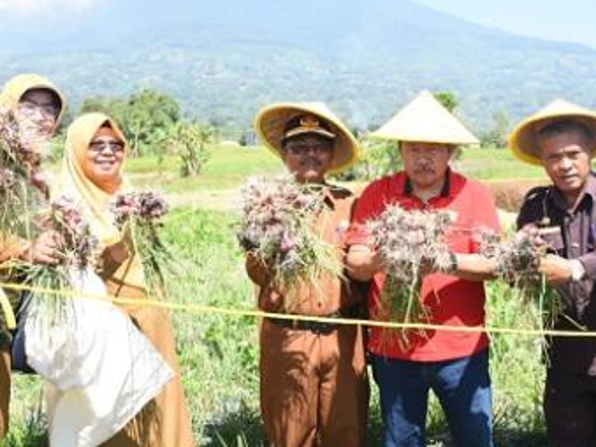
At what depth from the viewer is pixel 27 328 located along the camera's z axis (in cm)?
348

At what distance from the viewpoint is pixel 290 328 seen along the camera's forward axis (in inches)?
155

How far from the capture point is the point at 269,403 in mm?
4012

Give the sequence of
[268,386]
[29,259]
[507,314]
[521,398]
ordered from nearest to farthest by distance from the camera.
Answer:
[29,259] < [268,386] < [521,398] < [507,314]

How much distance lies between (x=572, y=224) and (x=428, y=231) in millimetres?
701

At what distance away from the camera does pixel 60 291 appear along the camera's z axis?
3.27m

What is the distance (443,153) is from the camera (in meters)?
3.68

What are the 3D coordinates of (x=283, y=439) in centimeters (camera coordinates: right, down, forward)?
(-6, 98, 401)

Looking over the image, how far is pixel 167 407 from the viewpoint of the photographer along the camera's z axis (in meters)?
4.03

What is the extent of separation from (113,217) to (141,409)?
2.83ft

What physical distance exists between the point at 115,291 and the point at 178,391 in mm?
552

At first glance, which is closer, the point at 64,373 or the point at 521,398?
the point at 64,373

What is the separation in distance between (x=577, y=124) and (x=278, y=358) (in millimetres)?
1660

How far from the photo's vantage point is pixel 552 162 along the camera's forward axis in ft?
11.8

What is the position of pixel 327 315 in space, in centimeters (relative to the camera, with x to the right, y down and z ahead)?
(13, 41, 387)

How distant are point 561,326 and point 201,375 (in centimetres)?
280

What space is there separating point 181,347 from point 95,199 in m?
2.42

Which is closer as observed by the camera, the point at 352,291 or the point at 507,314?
the point at 352,291

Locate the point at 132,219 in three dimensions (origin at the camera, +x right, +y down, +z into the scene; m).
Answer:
(-0.68, -0.02, 3.71)

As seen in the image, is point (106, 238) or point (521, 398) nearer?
point (106, 238)

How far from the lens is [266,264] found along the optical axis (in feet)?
12.0

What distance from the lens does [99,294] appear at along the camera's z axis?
3.58 m

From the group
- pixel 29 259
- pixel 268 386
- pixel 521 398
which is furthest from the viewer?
pixel 521 398
